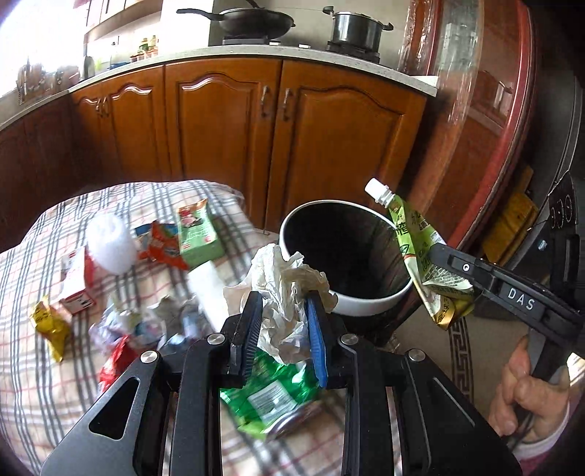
Determine the additional camera distance of the point at (305, 192) over the point at (463, 300).
A: 37.5 cm
B: 120.6 cm
C: 20.9 cm
D: 67.2 cm
D
Quick one: the point at (360, 271) or the point at (398, 372), which is farther out from the camera?
A: the point at (398, 372)
B: the point at (360, 271)
B
What depth would a depth sensor at the camera report for the point at (134, 202)?
A: 68.0 cm
B: 34.1 cm
B
For the point at (309, 144) and the point at (132, 253), how much farther from the camera is the first?
A: 91.0 cm
B: 21.5 cm
C: 187.4 cm
D: 44.2 cm
D
Estimate the real-world distance between the point at (132, 253) and the point at (134, 202).
A: 14.9 cm
B: 28.8 cm
C: 55.6 cm
A
